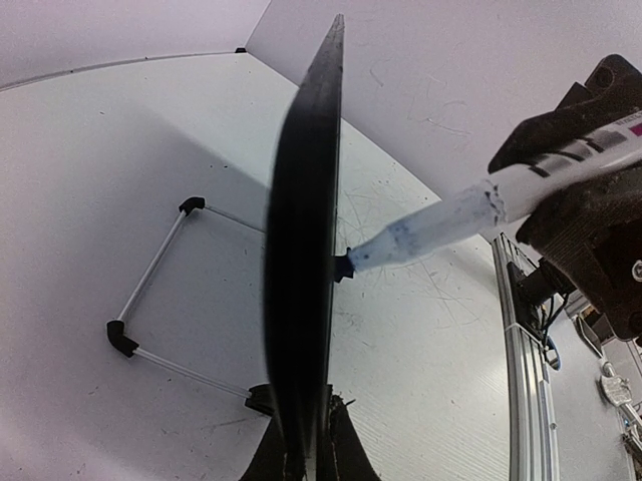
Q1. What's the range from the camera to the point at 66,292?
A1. I'd say 186 millimeters.

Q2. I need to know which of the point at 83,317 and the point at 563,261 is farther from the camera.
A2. Looks like the point at 83,317.

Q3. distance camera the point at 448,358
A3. 351 millimeters or so.

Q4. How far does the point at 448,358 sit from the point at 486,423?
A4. Just about 91 millimeters.

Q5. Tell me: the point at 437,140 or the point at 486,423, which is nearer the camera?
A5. Pretty sure it's the point at 486,423.

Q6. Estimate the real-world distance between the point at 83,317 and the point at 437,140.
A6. About 696 millimeters.

